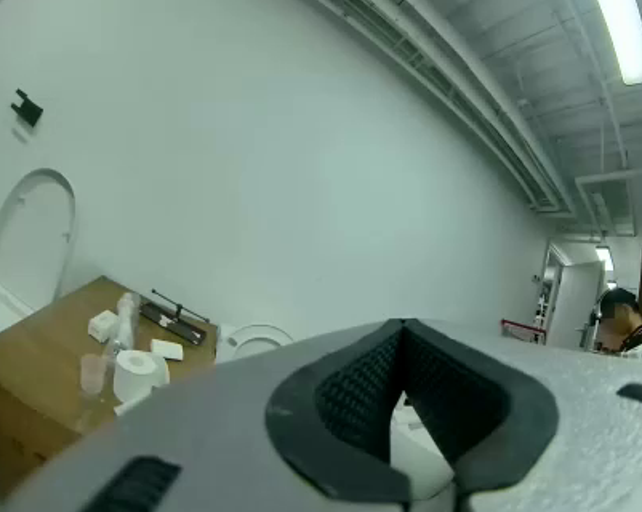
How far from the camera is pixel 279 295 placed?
1.321m

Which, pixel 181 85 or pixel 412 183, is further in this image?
pixel 412 183

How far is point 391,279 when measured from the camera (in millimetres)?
1521

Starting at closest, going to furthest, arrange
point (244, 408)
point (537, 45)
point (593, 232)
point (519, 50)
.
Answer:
point (244, 408) < point (537, 45) < point (519, 50) < point (593, 232)

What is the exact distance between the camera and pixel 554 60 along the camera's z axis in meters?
0.746

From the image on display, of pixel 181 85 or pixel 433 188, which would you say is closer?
pixel 181 85

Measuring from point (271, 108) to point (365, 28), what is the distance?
0.805 metres

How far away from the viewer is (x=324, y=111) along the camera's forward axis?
122.2 centimetres

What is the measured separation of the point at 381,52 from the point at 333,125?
0.709 metres

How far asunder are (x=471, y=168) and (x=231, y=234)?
1824 mm

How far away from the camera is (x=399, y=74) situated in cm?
131.0

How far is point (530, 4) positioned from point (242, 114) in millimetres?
1800

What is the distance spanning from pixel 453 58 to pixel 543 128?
1.191m

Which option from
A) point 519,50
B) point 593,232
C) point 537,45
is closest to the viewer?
point 537,45

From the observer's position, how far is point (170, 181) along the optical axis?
1078 mm

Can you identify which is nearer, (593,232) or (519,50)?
(519,50)

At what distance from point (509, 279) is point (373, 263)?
1.696m

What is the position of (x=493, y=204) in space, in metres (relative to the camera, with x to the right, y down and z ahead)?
(1.563, -0.432, 1.790)

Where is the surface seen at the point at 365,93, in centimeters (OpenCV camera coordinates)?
(23.0, -100.4, 127.0)

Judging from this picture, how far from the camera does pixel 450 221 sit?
5.350ft

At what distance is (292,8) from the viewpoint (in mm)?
1031

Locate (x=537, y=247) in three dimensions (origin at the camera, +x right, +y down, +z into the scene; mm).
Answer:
(2564, 17, 2180)

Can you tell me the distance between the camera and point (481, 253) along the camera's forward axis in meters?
1.797
